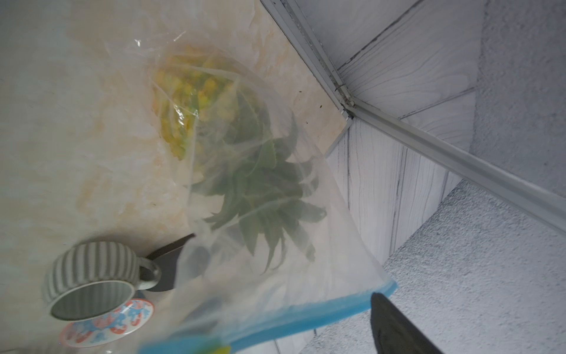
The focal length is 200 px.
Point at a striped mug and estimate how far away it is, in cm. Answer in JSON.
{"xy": [93, 279], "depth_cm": 25.8}
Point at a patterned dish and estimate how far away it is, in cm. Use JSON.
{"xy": [93, 332], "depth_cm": 35.0}
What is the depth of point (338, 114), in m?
0.441
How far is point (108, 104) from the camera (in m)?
0.225
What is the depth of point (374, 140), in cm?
40.0
